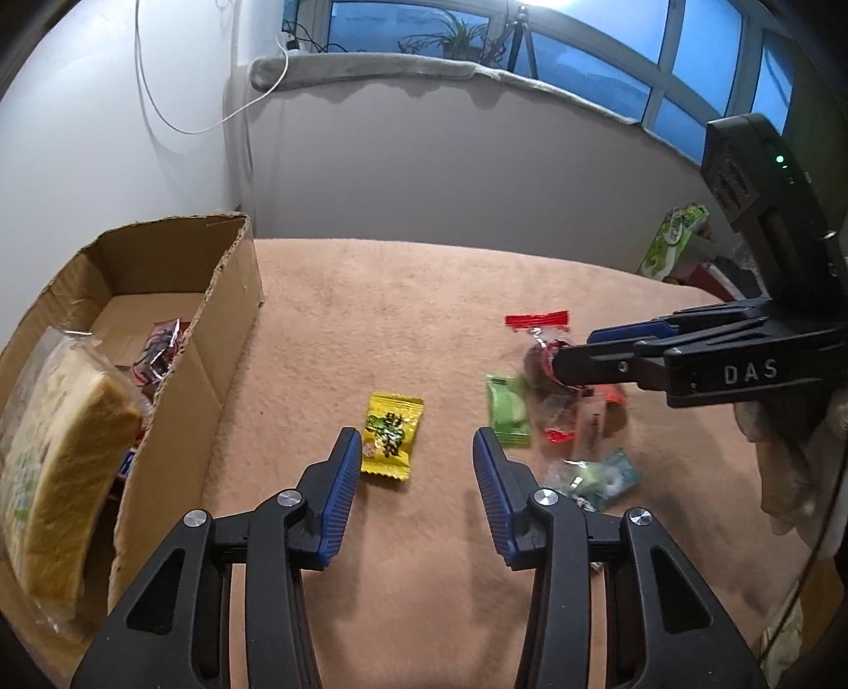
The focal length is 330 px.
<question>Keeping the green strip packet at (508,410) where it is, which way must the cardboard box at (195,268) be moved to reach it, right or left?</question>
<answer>Right</answer>
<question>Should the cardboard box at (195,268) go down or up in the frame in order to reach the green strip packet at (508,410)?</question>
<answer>Down</answer>
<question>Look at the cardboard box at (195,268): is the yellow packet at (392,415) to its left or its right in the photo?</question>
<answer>Right</answer>
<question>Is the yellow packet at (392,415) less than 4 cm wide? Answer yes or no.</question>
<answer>Yes</answer>
